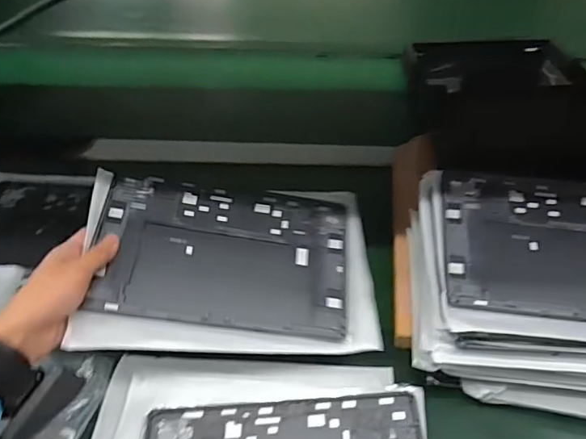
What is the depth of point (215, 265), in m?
0.514
